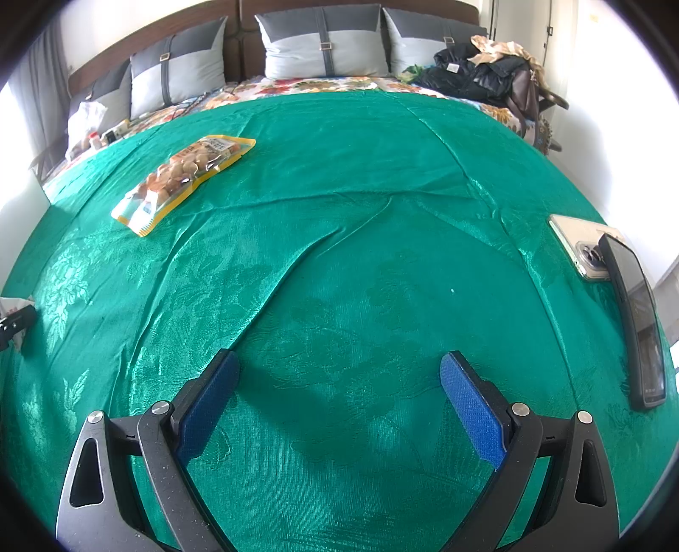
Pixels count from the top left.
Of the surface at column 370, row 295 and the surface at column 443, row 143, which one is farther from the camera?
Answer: the surface at column 443, row 143
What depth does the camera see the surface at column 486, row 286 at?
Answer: ~13.5cm
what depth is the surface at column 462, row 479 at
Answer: ~7.7cm
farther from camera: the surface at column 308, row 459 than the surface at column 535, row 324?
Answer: no
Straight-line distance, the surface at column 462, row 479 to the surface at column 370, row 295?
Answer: ~10.1cm
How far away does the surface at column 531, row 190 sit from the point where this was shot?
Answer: ~20.4cm
